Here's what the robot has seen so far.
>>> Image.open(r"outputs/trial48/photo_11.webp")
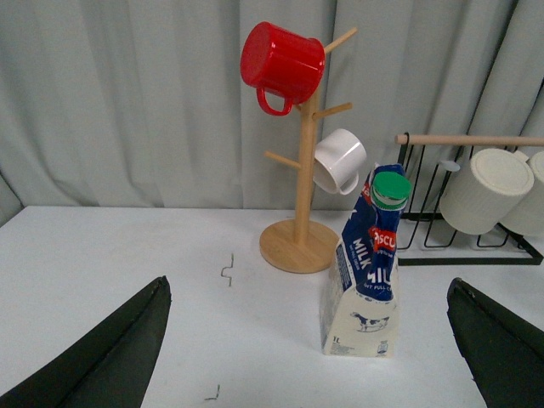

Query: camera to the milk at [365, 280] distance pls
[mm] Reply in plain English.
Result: The photo places the milk at [365, 280] at a depth of 293 mm.
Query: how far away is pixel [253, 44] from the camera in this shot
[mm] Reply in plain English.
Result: The distance from the camera to pixel [253, 44] comes out to 356 mm.
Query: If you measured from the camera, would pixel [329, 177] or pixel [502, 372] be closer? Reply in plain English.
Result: Comparing pixel [329, 177] and pixel [502, 372], the smaller distance from the camera belongs to pixel [502, 372].
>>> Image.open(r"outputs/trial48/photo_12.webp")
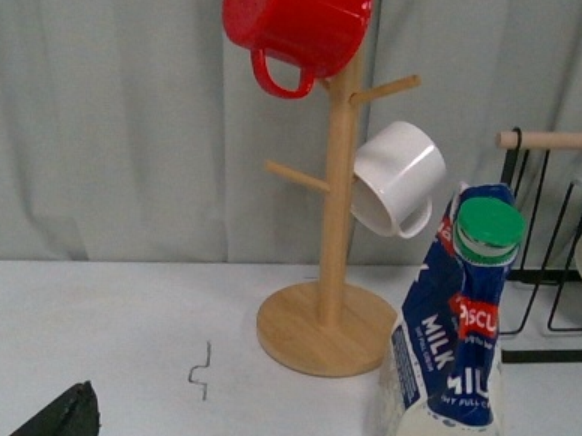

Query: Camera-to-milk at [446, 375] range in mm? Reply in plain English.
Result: From where the picture was taken, the milk at [446, 375] is about 292 mm away.
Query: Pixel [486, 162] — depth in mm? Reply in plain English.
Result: The photo places pixel [486, 162] at a depth of 555 mm.
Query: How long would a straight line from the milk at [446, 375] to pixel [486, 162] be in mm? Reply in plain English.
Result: From the milk at [446, 375] to pixel [486, 162] it is 310 mm.
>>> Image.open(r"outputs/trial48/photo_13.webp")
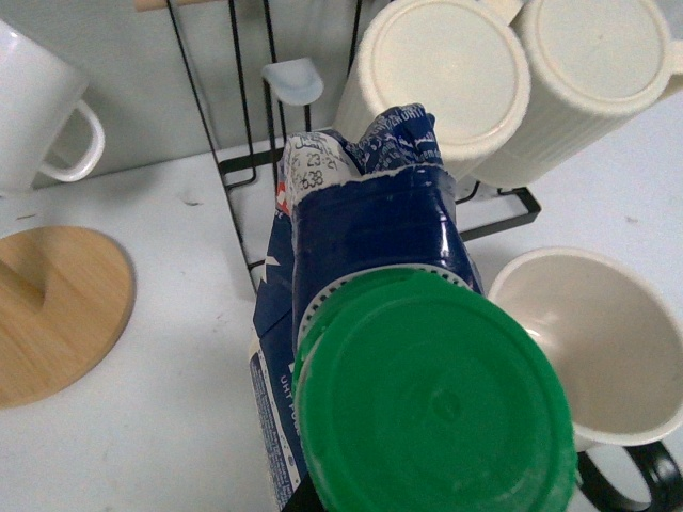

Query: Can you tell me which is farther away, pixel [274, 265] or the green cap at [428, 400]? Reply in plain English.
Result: Depth comparison of pixel [274, 265] and the green cap at [428, 400]: the farther is pixel [274, 265].
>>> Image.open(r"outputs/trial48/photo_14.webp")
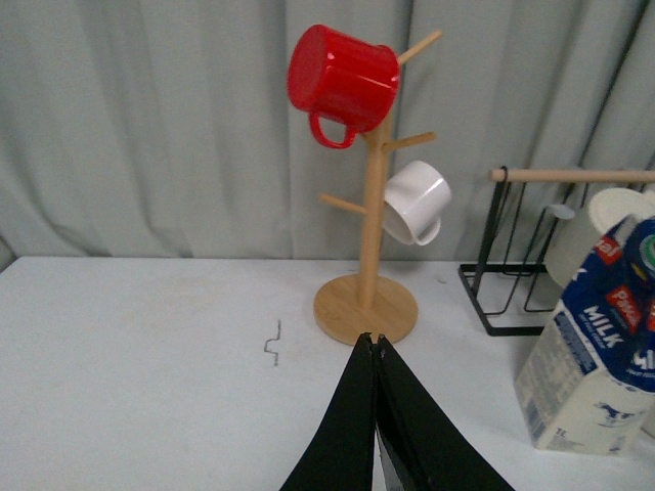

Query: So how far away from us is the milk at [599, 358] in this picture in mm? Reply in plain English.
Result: The distance from the camera to the milk at [599, 358] is 294 mm.
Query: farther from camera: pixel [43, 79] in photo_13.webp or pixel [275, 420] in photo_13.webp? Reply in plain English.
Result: Measured from the camera, the farther of pixel [43, 79] in photo_13.webp and pixel [275, 420] in photo_13.webp is pixel [43, 79] in photo_13.webp.
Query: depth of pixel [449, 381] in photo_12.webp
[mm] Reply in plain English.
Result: The camera is separated from pixel [449, 381] in photo_12.webp by 287 mm.
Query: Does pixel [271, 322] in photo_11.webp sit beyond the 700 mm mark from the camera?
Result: no
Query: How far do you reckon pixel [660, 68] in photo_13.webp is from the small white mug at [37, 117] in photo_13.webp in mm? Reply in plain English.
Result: Going straight from pixel [660, 68] in photo_13.webp to the small white mug at [37, 117] in photo_13.webp covers 279 mm.
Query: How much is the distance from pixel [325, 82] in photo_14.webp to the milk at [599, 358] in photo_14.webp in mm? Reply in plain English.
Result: Pixel [325, 82] in photo_14.webp and the milk at [599, 358] in photo_14.webp are 285 mm apart.
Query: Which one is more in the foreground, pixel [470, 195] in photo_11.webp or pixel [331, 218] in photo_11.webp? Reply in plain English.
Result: Comparing how far pixel [470, 195] in photo_11.webp and pixel [331, 218] in photo_11.webp are from the camera, the nearer is pixel [470, 195] in photo_11.webp.
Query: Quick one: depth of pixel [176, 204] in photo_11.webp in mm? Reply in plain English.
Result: Pixel [176, 204] in photo_11.webp is at a depth of 614 mm.
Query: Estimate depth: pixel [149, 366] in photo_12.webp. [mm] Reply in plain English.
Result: Pixel [149, 366] in photo_12.webp sits 476 mm from the camera.
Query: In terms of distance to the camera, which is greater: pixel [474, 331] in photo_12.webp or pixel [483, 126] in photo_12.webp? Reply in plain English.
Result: Comparing pixel [474, 331] in photo_12.webp with pixel [483, 126] in photo_12.webp, the object at greater depth is pixel [483, 126] in photo_12.webp.
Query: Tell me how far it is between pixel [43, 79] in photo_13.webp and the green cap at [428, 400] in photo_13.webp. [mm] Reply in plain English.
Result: The green cap at [428, 400] in photo_13.webp lies at a distance from pixel [43, 79] in photo_13.webp of about 211 mm.
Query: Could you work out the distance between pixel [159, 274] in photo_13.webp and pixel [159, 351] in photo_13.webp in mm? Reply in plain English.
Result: The straight-line distance between pixel [159, 274] in photo_13.webp and pixel [159, 351] in photo_13.webp is 57 mm.
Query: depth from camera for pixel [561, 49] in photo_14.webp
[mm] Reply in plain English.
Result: Relative to the camera, pixel [561, 49] in photo_14.webp sits at a depth of 423 mm.
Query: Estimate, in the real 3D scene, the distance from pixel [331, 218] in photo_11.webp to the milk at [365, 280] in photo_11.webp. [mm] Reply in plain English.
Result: The distance of pixel [331, 218] in photo_11.webp from the milk at [365, 280] in photo_11.webp is about 314 mm.
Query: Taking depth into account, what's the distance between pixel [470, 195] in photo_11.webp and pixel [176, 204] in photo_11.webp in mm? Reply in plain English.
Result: The direct distance between pixel [470, 195] in photo_11.webp and pixel [176, 204] in photo_11.webp works out to 464 mm.
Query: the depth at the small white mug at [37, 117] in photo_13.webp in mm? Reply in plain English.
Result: From the lens, the small white mug at [37, 117] in photo_13.webp is about 190 mm away.
